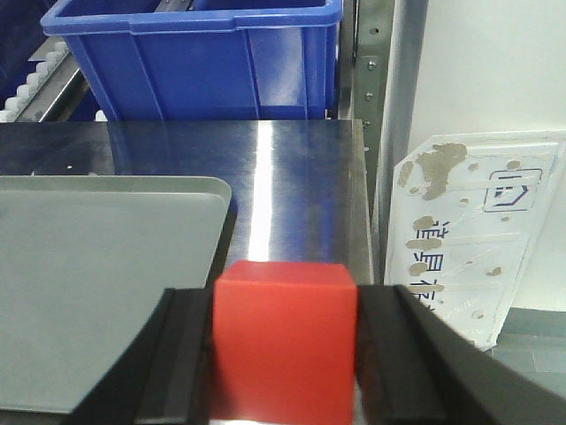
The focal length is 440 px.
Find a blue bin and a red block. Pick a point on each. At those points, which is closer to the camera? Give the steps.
Blue bin: at (225, 59), depth ≈ 52.5 cm
Red block: at (284, 322), depth ≈ 9.8 cm
Depths: 9.8 < 52.5
Closer: red block
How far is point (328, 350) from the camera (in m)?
0.099
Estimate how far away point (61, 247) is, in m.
0.404
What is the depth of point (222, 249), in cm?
39.7
